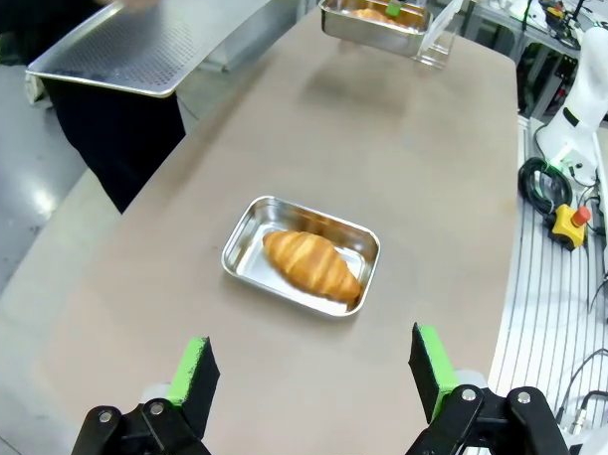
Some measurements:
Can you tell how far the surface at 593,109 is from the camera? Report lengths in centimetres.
It's roughly 64.1 centimetres from the lens.
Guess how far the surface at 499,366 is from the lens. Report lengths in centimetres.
About 56.1 centimetres.
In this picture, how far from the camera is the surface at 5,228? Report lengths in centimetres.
I'd estimate 152.9 centimetres.
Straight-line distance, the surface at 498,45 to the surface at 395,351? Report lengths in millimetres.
They're about 2605 millimetres apart.
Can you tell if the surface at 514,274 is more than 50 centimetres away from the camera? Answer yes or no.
yes
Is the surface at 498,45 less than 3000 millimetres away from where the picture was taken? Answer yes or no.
yes
